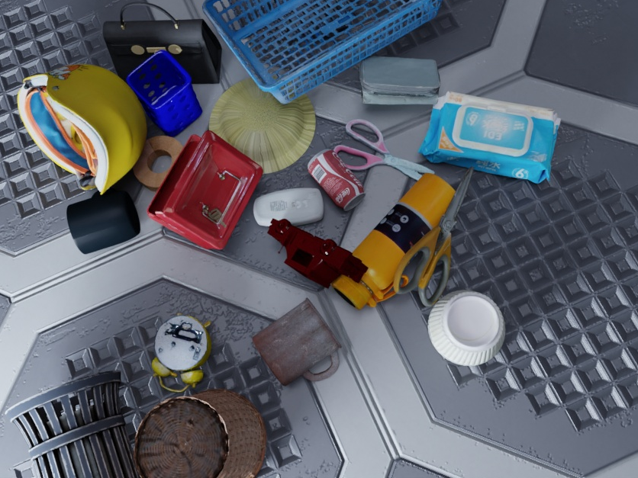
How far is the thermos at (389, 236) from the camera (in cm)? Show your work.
Edge pixels: (454, 190), (351, 304)
Physical size across the view ≈ 23.8 cm
Size in the image = sqrt((454 - 351)^2 + (304 - 190)^2) = 154 px
Focal length ≈ 700 px
Depth = focal length * physical size / size in the image = 700 * 23.8 / 154 = 108.2 cm
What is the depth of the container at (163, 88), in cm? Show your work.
Edge pixels: (142, 62), (191, 124)
Physical size across the view ≈ 13.2 cm
Size in the image = sqrt((191 - 142)^2 + (124 - 62)^2) = 79 px
Depth = focal length * physical size / size in the image = 700 * 13.2 / 79 = 117.0 cm
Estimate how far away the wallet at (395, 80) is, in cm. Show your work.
Edge pixels: (360, 81), (440, 81)
Physical size across the view ≈ 13.3 cm
Size in the image = 440 - 360 = 80 px
Depth = focal length * physical size / size in the image = 700 * 13.3 / 80 = 116.4 cm
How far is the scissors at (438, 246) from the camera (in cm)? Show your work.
Edge pixels: (472, 168), (409, 293)
Physical size across the view ≈ 21.2 cm
Size in the image = sqrt((472 - 409)^2 + (293 - 168)^2) = 140 px
Depth = focal length * physical size / size in the image = 700 * 21.2 / 140 = 106.0 cm
